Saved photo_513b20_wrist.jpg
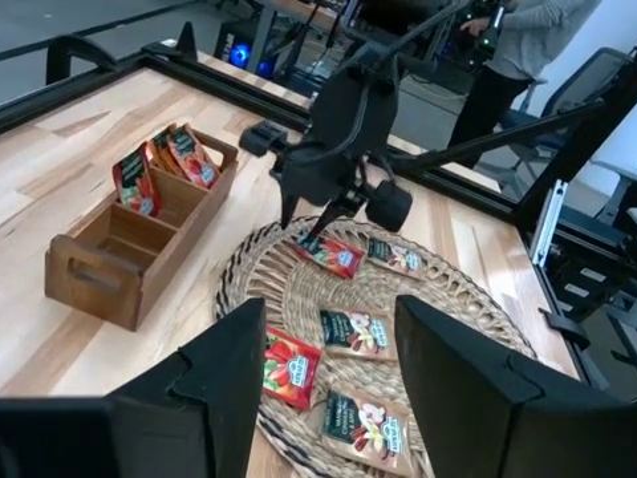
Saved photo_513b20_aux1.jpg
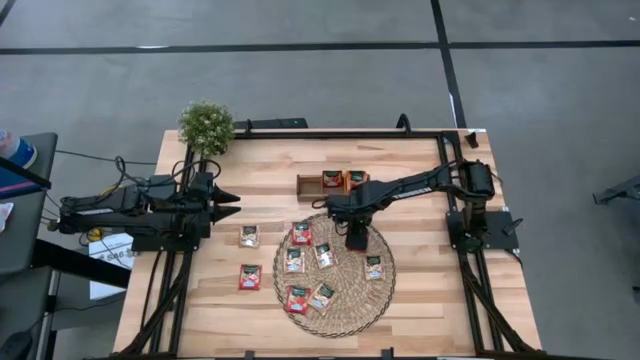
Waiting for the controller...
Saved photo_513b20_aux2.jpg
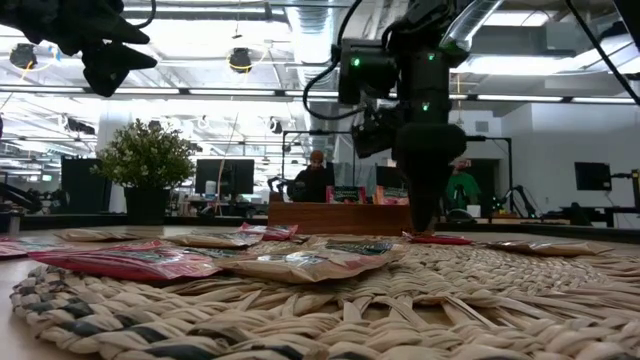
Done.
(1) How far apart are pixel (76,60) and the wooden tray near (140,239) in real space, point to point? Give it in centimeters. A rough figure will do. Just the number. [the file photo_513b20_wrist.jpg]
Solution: 43
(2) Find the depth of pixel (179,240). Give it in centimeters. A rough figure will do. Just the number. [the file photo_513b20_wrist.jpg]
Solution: 37
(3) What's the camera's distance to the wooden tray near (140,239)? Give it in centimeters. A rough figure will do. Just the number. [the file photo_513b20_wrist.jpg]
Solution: 39
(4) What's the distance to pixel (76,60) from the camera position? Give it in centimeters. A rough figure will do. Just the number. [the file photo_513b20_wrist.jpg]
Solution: 65
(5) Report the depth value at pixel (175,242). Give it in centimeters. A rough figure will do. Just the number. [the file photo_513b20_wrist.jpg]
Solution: 37
